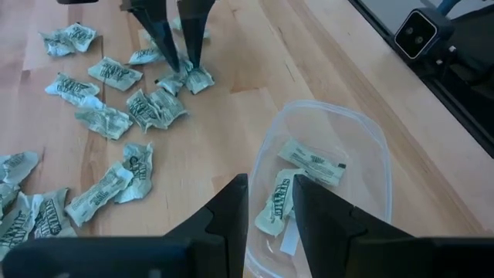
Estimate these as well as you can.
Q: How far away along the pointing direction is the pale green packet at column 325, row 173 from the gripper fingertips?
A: around 0.106 m
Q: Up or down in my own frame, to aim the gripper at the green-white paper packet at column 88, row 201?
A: down
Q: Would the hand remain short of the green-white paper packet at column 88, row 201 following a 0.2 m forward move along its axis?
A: no
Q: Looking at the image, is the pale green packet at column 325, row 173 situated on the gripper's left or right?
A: right
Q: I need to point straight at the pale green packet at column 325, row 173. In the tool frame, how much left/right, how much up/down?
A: right by 0.058 m; down by 0.049 m
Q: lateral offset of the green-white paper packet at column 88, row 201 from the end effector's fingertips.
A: left by 0.140 m
